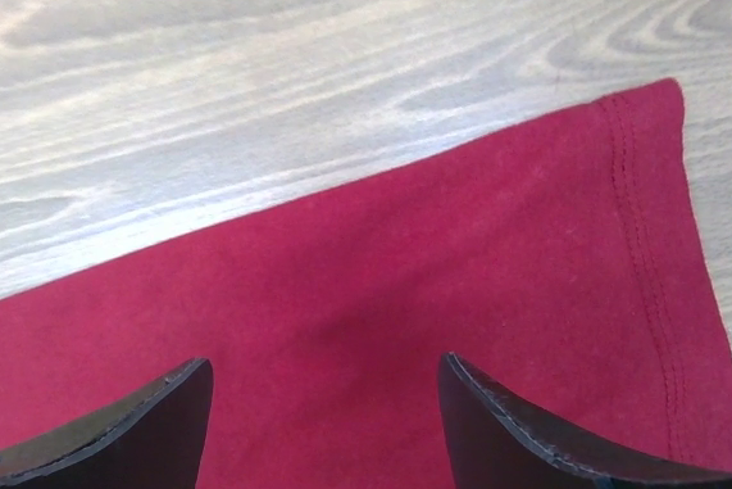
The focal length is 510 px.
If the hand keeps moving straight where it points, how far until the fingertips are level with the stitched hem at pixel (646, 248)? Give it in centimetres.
About 5.5cm, forward only.
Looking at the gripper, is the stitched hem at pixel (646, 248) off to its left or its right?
right
